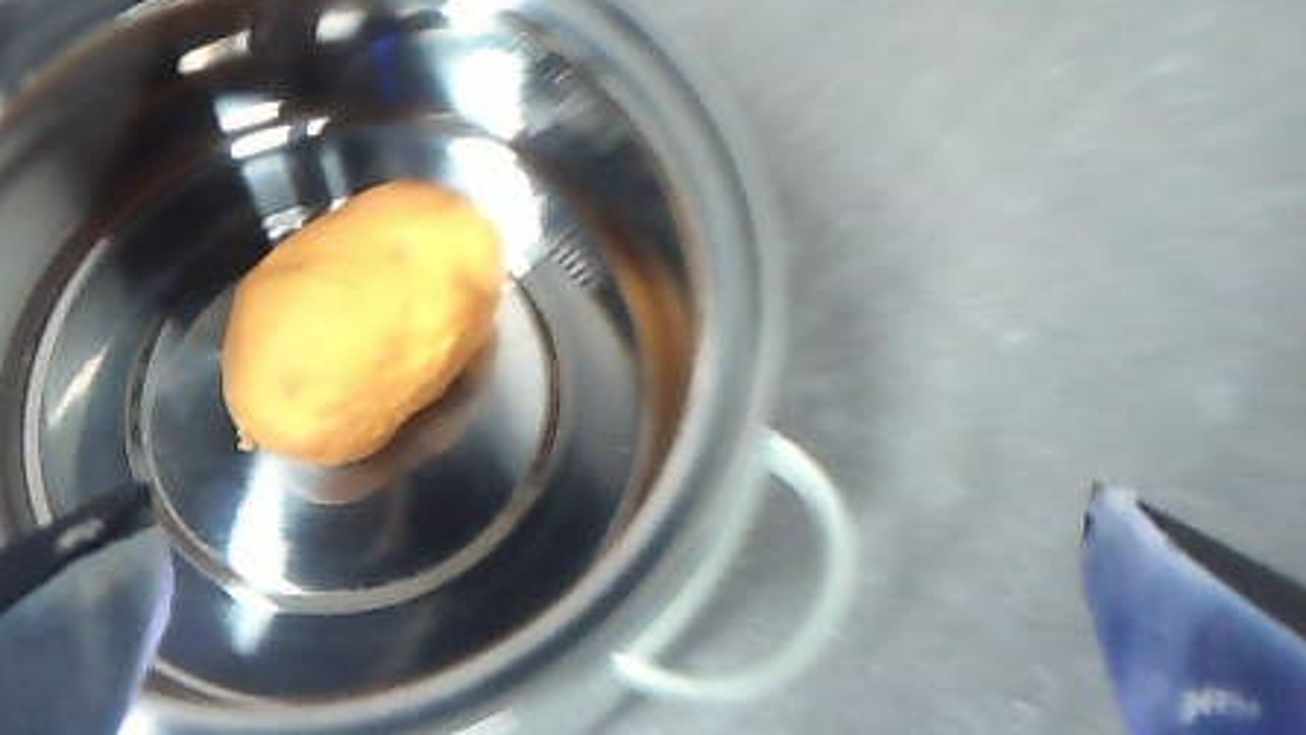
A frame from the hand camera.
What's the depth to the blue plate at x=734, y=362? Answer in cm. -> Not in the image.
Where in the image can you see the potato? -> x=364, y=320
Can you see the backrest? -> No.
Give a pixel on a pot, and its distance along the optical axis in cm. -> x=724, y=270, 34.8 cm
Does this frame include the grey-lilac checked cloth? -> No.
